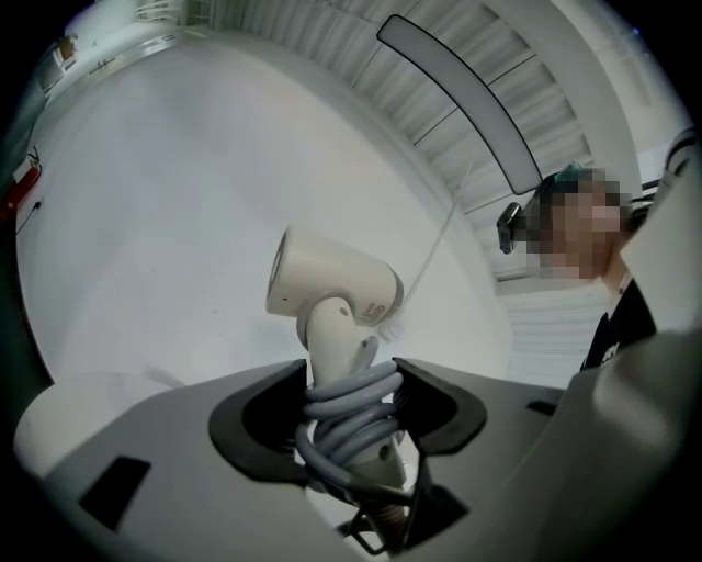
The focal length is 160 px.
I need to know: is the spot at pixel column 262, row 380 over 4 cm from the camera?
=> Yep
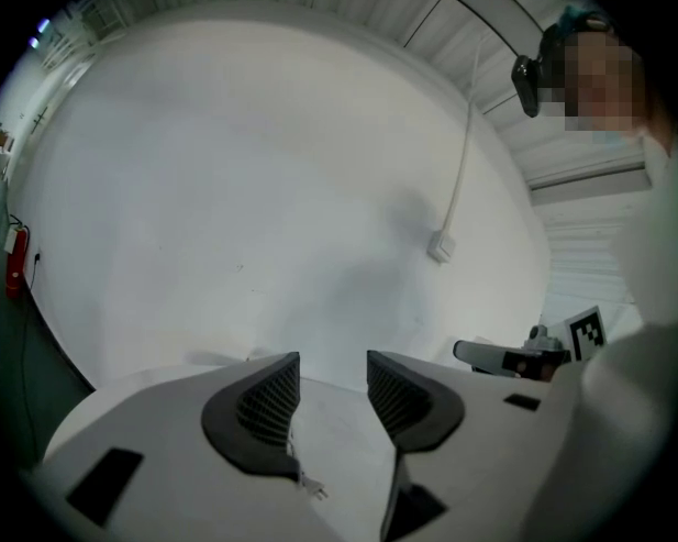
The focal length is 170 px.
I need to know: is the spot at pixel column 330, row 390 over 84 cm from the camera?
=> Nope
